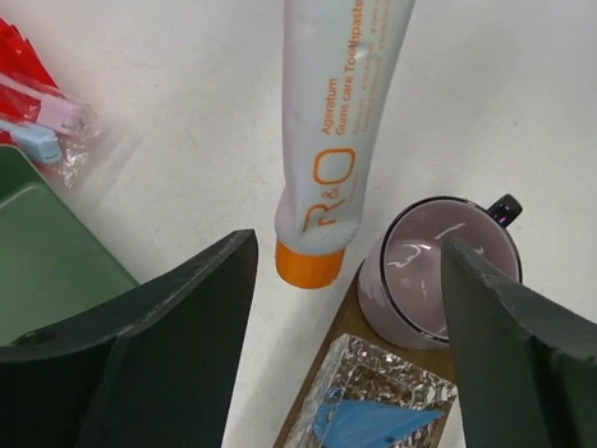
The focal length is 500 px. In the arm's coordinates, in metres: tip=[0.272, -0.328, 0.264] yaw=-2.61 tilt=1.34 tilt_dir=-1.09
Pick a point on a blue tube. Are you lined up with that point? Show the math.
Blue tube: at (368, 426)
Going straight down, the gripper lands at: (292, 353)
Offset right in the picture ≈ 0.028 m
Offset up in the picture ≈ -0.049 m
Picture right, in the arm's axes = (cos(yaw), sin(yaw)) = (cos(-2.61), sin(-2.61)) = (-0.862, -0.507)
Picture up, in the arm's axes = (-sin(yaw), cos(yaw)) = (0.507, -0.862)
Move = offset right · picture right + offset up · picture up = 0.028 · (-0.862, -0.507) + (-0.049) · (0.507, -0.862) = (-0.049, 0.028) m
New position = tip + move = (0.272, -0.328) + (-0.049, 0.028) = (0.223, -0.300) m
Length of the move = √((-0.049)² + 0.028²) = 0.056 m
Lined up (within 0.02 m)? 0.056 ≥ 0.02, so no
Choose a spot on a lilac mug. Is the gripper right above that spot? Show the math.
Lilac mug: at (427, 283)
Going straight down, the gripper lands at: (292, 353)
Offset right in the picture ≈ 0.096 m
Offset up in the picture ≈ 0.050 m
Picture right, in the arm's axes = (cos(yaw), sin(yaw)) = (cos(-2.61), sin(-2.61)) = (-0.862, -0.507)
Picture up, in the arm's axes = (-sin(yaw), cos(yaw)) = (0.507, -0.862)
Move = offset right · picture right + offset up · picture up = 0.096 · (-0.862, -0.507) + 0.050 · (0.507, -0.862) = (-0.057, -0.092) m
New position = tip + move = (0.272, -0.328) + (-0.057, -0.092) = (0.215, -0.420) m
Length of the move = √((-0.057)² + (-0.092)²) = 0.108 m
Lined up (within 0.02 m)? 0.108 ≥ 0.02, so no
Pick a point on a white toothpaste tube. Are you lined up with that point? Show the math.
White toothpaste tube: at (340, 68)
Going straight down, the gripper lands at: (292, 353)
Offset right in the picture ≈ -0.006 m (measured parallel to the ground, though from here the point appears right of the landing spot)
Offset up in the picture ≈ 0.044 m
Picture right, in the arm's axes = (cos(yaw), sin(yaw)) = (cos(-2.61), sin(-2.61)) = (-0.862, -0.507)
Picture up, in the arm's axes = (-sin(yaw), cos(yaw)) = (0.507, -0.862)
Move = offset right · picture right + offset up · picture up = -0.006 · (-0.862, -0.507) + 0.044 · (0.507, -0.862) = (0.027, -0.035) m
New position = tip + move = (0.272, -0.328) + (0.027, -0.035) = (0.299, -0.363) m
Length of the move = √(0.027² + (-0.035)²) = 0.044 m
Lined up (within 0.02 m)? 0.044 ≥ 0.02, so no
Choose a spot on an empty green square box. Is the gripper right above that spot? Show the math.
Empty green square box: at (14, 254)
Going straight down, the gripper lands at: (292, 353)
Offset right in the picture ≈ -0.202 m
Offset up in the picture ≈ 0.059 m
Picture right, in the arm's axes = (cos(yaw), sin(yaw)) = (cos(-2.61), sin(-2.61)) = (-0.862, -0.507)
Picture up, in the arm's axes = (-sin(yaw), cos(yaw)) = (0.507, -0.862)
Move = offset right · picture right + offset up · picture up = -0.202 · (-0.862, -0.507) + 0.059 · (0.507, -0.862) = (0.204, 0.052) m
New position = tip + move = (0.272, -0.328) + (0.204, 0.052) = (0.476, -0.276) m
Length of the move = √(0.204² + 0.052²) = 0.211 m
Lined up (within 0.02 m)? 0.211 ≥ 0.02, so no
